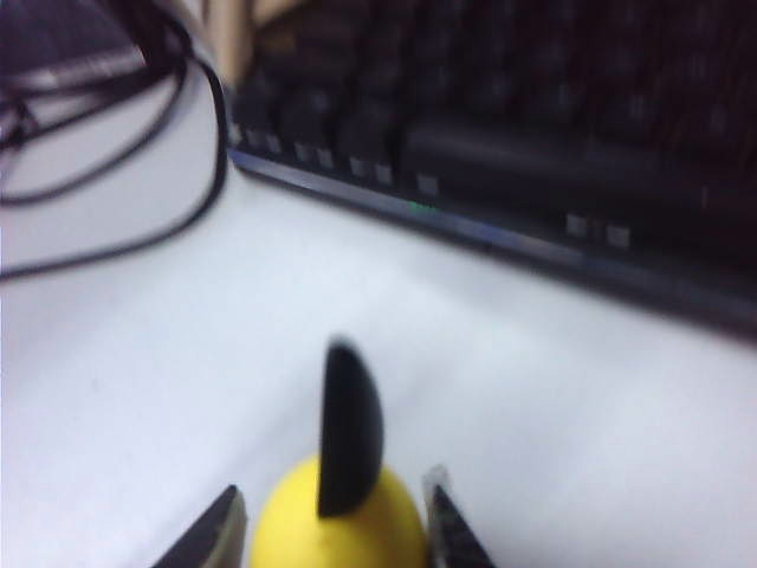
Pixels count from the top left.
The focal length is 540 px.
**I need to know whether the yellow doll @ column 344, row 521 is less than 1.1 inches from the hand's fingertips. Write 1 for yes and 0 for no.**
1

